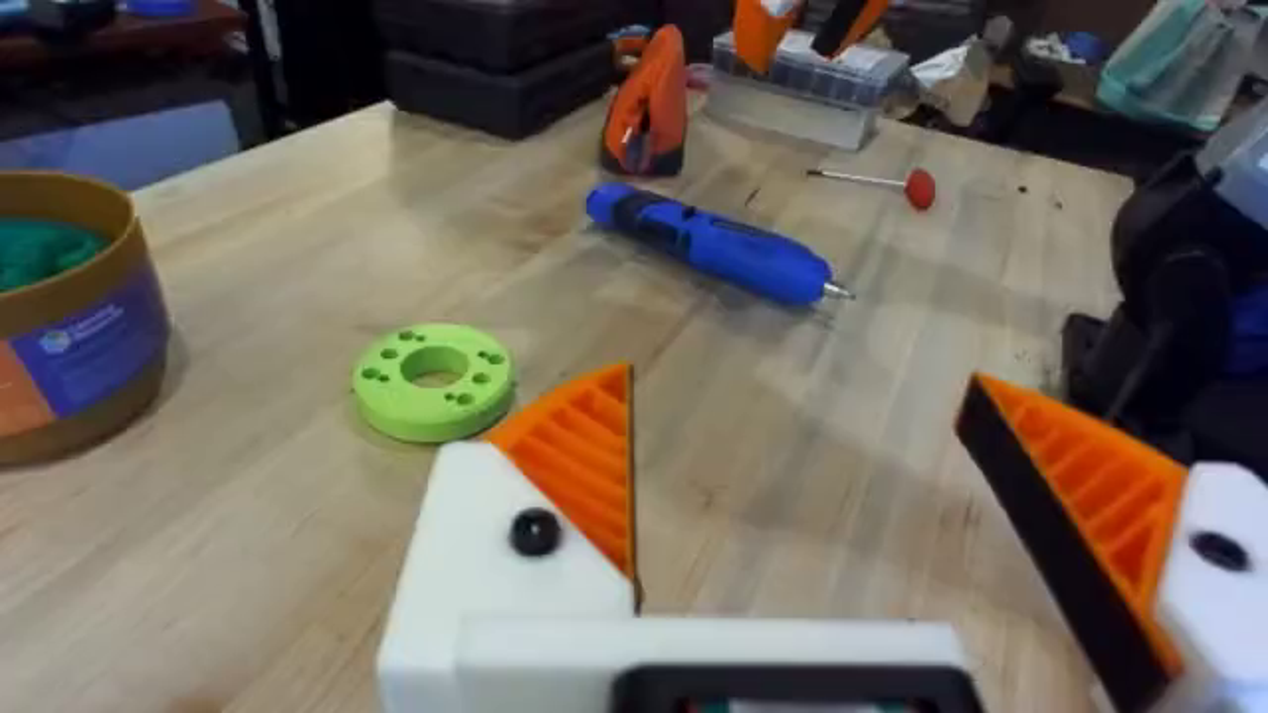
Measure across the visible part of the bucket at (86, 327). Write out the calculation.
Actual size ≈ 14.5 cm
Opposite edges: (85, 179), (85, 446)
Size in the image = 446 - 179 = 267 px
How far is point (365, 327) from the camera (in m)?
0.468
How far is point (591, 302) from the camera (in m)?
0.518
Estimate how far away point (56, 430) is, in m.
0.347
